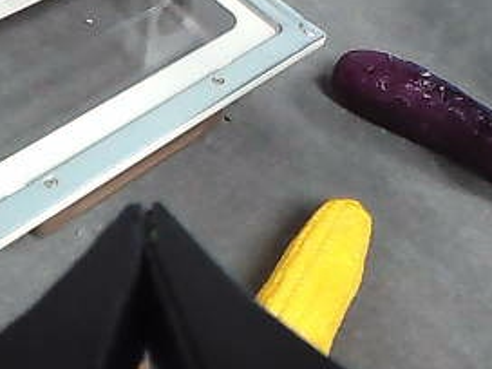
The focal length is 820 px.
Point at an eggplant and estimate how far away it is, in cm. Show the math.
Pixel: (380, 87)
Opposite edges: (453, 158), (481, 103)
Span in pixels = √((481 - 453)² + (158 - 103)²) = 62 px
Actual span ≈ 3.8 cm
Depth = focal length · actual span / span in pixels = 820 · 3.8 / 62 = 50.3 cm
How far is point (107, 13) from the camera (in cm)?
56.7
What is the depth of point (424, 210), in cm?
49.3
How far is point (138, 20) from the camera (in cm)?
56.6
